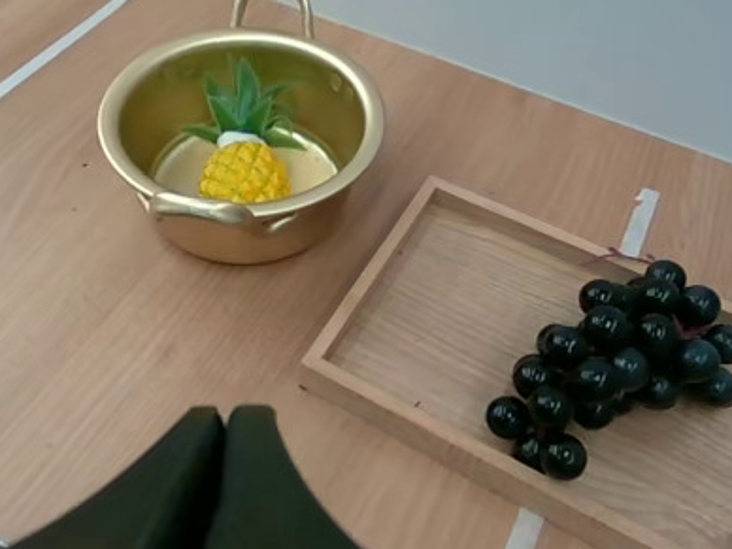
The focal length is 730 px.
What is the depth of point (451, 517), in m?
0.349
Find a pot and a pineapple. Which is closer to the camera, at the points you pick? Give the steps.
Pot: at (334, 102), depth ≈ 47.1 cm
Pineapple: at (242, 172), depth ≈ 41.2 cm
Compare the depths: 41.2 < 47.1
Closer to the camera: pineapple
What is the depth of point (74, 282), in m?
0.431
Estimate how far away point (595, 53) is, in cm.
51.1
